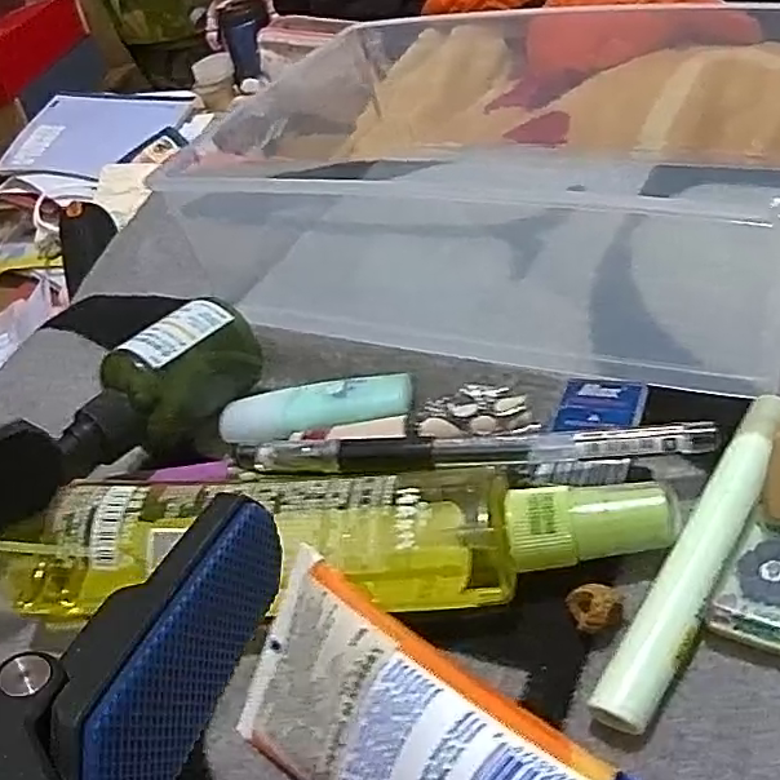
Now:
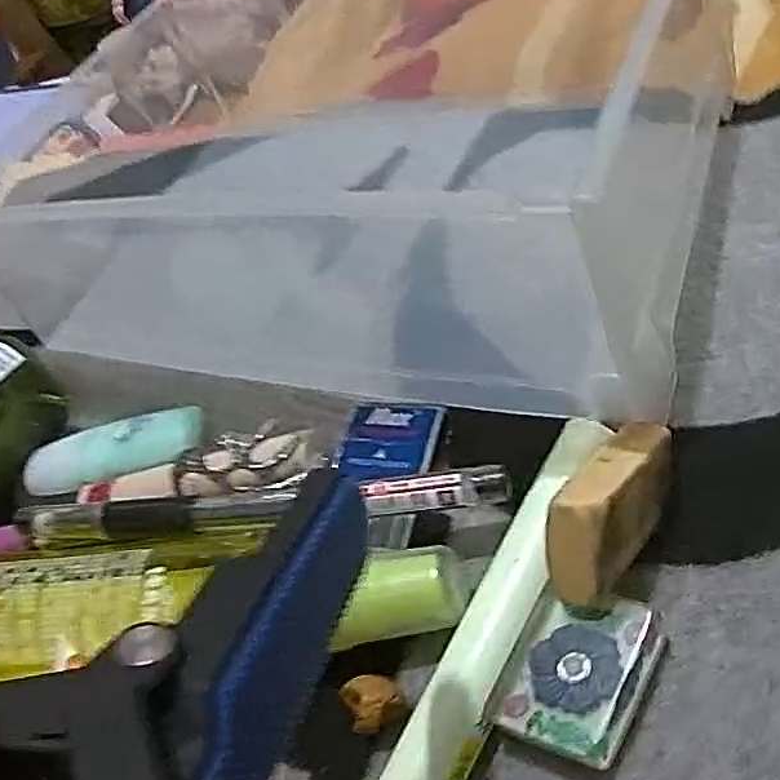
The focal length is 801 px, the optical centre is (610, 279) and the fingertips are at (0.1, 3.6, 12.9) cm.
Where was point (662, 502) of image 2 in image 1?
out of view
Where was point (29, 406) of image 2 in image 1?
[224, 362]
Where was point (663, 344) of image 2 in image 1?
out of view
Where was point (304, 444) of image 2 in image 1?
[523, 406]
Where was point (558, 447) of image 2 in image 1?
[750, 415]
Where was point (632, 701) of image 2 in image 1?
out of view
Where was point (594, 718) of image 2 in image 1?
out of view
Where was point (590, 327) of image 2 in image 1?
out of view
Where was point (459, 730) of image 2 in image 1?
[682, 621]
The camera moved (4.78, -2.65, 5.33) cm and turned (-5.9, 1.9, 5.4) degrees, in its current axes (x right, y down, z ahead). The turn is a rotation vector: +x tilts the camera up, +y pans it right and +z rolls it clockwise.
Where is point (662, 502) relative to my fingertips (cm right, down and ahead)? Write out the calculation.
Match in image 1: out of view, so can't triangulate
Depth by eye ≈ 17.5 cm
Right of the camera = (x − centre x) × depth ÷ focal length = (662 − 610) × 17.5 ÷ 801 = 1.1 cm
Down from the camera = (y − centre y) × depth ÷ focal length = (502 − 279) × 17.5 ÷ 801 = 4.9 cm
From the fingertips = (right, down, depth) − fingertips = (1.1, 4.9, 17.5) − (0.1, 3.6, 12.9) = (1.0, 1.3, 4.6) cm
Between the fingers? no
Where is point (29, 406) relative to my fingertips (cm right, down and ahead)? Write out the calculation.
Match in image 1: (224, 362)
Lens distortion: too large to triangulate
Depth by eye ≈ 21.2 cm
Right of the camera ≈ -19.4 cm
Down from the camera ≈ 4.2 cm
From the fingertips = (right, down, depth) − fingertips = (-19.4, 4.2, 21.2) − (0.1, 3.6, 12.9) = (-19.5, 0.6, 8.3) cm
Between the fingers? no
